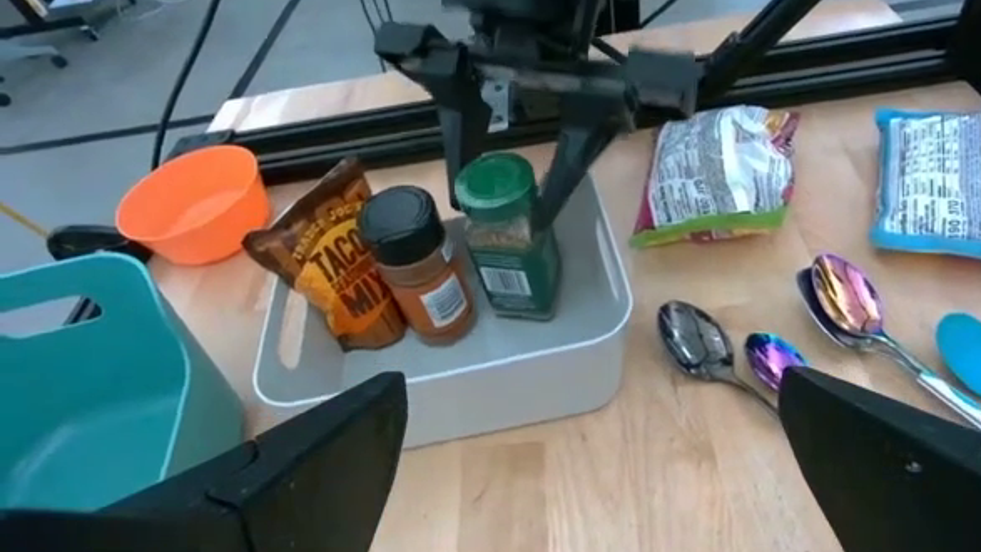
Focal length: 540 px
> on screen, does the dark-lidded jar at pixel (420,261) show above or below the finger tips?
above
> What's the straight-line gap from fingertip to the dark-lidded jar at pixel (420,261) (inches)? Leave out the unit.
8.1
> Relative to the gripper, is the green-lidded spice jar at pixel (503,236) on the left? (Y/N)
Y
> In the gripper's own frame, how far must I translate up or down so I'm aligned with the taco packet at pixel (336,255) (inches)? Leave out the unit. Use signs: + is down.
1.2
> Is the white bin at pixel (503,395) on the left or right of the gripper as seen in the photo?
left
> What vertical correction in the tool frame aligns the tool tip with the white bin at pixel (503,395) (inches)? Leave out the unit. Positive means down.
3.6
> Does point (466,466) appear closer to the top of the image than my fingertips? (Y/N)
N
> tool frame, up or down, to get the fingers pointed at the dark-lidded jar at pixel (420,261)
down
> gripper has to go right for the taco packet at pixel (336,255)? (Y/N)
N
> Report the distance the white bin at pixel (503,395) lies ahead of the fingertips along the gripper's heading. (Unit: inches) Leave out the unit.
6.0
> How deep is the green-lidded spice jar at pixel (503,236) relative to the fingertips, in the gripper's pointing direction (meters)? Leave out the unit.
0.194
